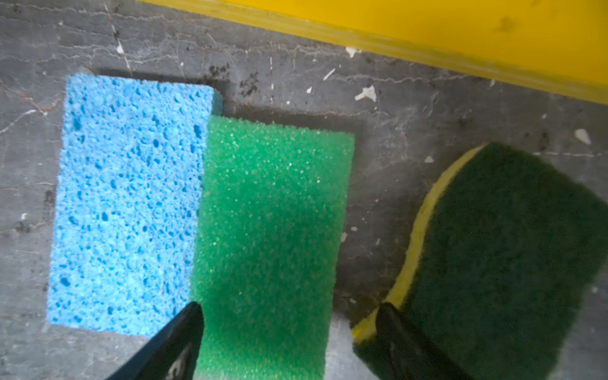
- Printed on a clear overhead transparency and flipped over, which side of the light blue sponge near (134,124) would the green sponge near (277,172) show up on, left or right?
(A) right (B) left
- B
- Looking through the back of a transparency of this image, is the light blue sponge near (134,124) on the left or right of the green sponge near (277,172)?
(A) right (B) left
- A
